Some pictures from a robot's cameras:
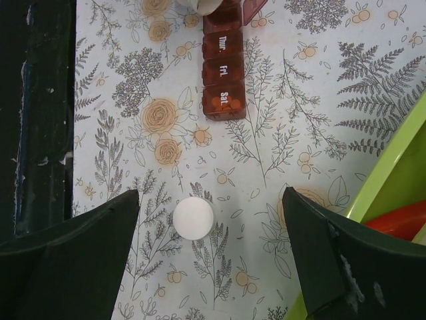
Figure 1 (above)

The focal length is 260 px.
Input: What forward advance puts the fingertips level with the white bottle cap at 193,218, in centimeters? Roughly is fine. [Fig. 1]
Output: That'd be 3 cm.
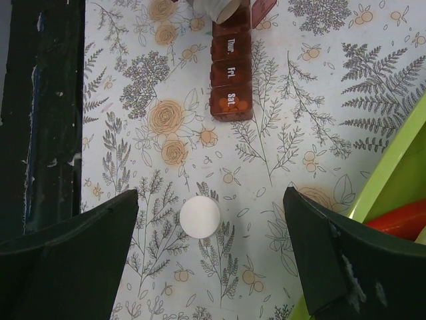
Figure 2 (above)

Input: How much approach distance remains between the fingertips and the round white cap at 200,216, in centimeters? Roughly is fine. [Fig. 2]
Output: Roughly 3 cm ahead of the tips.
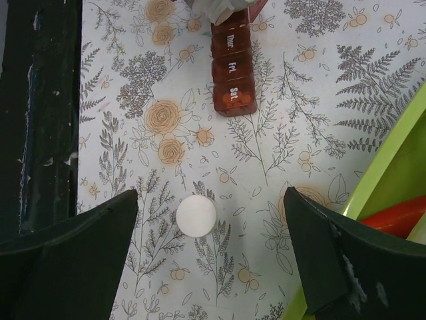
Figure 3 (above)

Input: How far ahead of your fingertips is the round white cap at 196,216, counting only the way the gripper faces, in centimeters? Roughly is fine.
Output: 3 cm in the pointing direction.
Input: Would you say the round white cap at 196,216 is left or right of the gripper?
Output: Pretty sure it's left.
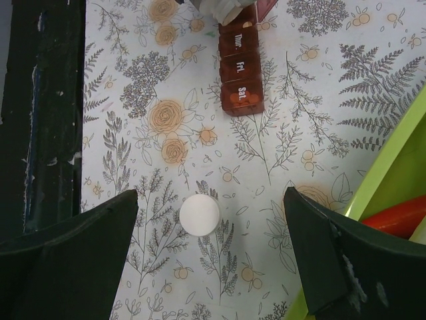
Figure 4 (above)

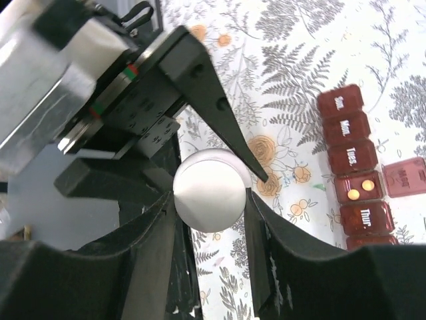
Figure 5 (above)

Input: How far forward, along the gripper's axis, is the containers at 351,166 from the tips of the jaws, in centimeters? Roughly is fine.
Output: 7 cm from the fingertips.
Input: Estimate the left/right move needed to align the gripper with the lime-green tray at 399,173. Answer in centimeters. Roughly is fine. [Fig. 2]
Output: Around 15 cm to the right.
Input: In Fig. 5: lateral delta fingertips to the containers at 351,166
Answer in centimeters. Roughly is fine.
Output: Something like 13 cm to the right.
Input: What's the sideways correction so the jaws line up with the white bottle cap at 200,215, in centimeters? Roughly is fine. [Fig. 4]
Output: Probably 1 cm to the left.
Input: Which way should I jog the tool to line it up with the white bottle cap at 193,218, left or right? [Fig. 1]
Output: left
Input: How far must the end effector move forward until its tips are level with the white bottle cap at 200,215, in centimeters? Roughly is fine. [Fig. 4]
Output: Estimated 4 cm.
